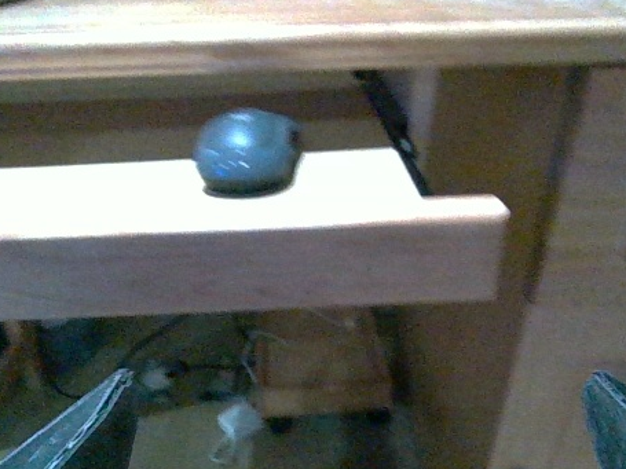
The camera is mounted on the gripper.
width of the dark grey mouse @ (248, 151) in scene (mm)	61
